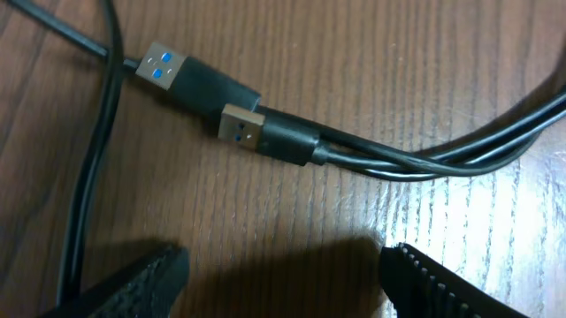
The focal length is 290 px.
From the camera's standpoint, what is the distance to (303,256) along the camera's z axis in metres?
0.10

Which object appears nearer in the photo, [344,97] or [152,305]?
[152,305]

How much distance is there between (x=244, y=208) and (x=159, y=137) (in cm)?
3.9

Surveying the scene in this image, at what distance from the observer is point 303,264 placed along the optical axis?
99 millimetres

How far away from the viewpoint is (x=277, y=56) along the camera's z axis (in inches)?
4.23

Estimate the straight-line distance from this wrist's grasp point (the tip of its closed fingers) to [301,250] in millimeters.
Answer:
8

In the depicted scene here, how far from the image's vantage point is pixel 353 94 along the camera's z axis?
0.350 ft

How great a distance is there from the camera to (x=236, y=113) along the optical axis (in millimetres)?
87

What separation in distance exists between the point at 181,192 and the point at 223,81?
0.04 m

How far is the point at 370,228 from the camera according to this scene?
0.331 feet

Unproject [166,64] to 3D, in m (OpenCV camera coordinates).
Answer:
(-0.039, -0.032, 0.094)

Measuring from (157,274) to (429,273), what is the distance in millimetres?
74

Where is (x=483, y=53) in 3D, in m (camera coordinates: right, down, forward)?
(0.078, -0.042, 0.111)

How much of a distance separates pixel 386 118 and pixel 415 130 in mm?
12

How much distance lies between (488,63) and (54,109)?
163mm

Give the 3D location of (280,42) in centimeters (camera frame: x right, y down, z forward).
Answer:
(-0.2, -4.4, 10.8)

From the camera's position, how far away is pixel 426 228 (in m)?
0.10

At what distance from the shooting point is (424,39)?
111 mm

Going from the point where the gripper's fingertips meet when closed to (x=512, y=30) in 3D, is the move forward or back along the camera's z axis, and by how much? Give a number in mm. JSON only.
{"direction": "forward", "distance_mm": 18}

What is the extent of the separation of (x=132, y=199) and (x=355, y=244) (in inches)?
3.11

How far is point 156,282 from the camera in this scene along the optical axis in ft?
0.27

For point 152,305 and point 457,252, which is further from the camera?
point 457,252

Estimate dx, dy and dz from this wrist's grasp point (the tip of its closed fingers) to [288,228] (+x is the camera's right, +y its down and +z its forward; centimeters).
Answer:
(0.2, -1.0, 0.5)

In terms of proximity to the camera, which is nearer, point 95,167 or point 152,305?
point 152,305

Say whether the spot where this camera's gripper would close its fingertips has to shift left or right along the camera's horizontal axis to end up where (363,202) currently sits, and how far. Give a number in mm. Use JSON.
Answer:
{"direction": "right", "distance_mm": 29}
